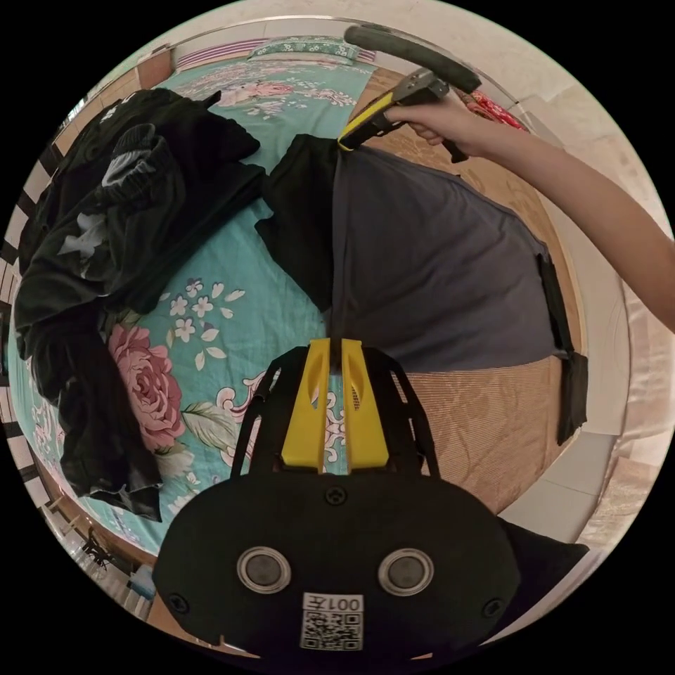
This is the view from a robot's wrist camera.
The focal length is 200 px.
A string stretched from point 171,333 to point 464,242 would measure 38.2 centimetres.
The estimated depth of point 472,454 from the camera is 21.5 centimetres.
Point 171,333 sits 14.6 centimetres from the camera.
